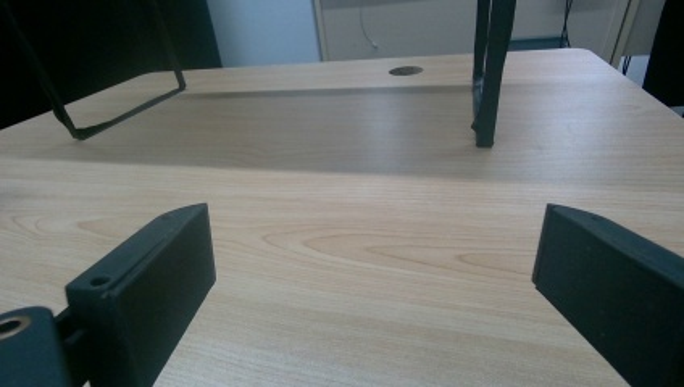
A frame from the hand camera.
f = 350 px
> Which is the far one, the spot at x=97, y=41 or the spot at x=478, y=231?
The spot at x=97, y=41.
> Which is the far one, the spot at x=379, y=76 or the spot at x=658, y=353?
The spot at x=379, y=76.
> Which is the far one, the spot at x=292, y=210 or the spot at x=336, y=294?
The spot at x=292, y=210.
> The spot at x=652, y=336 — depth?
~6.3 centimeters.
